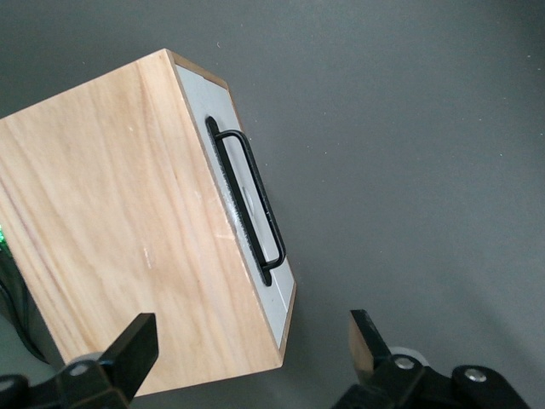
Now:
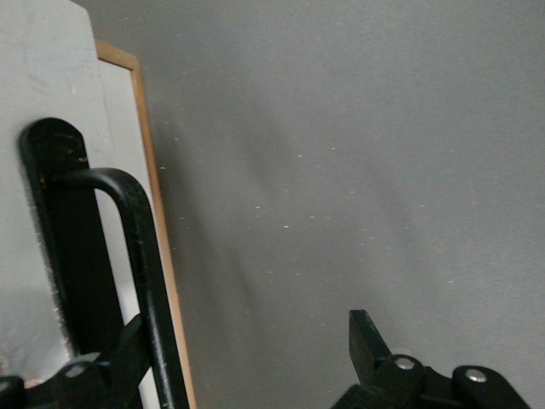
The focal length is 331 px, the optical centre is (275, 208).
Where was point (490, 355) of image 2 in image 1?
[451, 195]
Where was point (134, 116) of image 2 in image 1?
[233, 113]
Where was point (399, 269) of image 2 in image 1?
[391, 161]
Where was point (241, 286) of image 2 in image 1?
[307, 196]
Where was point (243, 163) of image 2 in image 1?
[295, 125]
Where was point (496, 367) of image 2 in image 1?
[455, 201]
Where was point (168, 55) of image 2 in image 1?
[243, 77]
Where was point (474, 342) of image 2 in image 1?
[441, 190]
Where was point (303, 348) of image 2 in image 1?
[350, 222]
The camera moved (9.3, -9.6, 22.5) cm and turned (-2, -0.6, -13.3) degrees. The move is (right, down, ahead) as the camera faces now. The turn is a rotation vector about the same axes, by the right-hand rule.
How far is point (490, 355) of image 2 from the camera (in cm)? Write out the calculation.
Same point in image 1: (451, 195)
Lens distortion: small
With the camera's turn undone = (451, 195) rotated by (2, 0.6, 13.3) degrees = (455, 225)
Shift in y = 225 - 355 = -130 px
Pixels from centre = 225 - 208 = 17 px
Depth = (focal length * move down - pixels from centre * move ahead) / shift = (331 * (-9.6) - 17 * 22.5) / (-130) = (-3177.6 - 382.5) / (-130) = -3560.1 / (-130) = 27.4 cm
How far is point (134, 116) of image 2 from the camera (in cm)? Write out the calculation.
Same point in image 1: (233, 113)
Lens distortion: small
With the camera's turn undone = (233, 113) rotated by (2, 0.6, 13.3) degrees = (261, 94)
Shift in x = 261 - 134 = 127 px
Pixels from centre = 261 - 275 = -14 px
Depth = (focal length * move right - pixels from centre * move ahead) / shift = (331 * 9.3 - (-14) * 22.5) / 127 = (3078.3 - (-315)) / 127 = 3393.3 / 127 = 26.7 cm
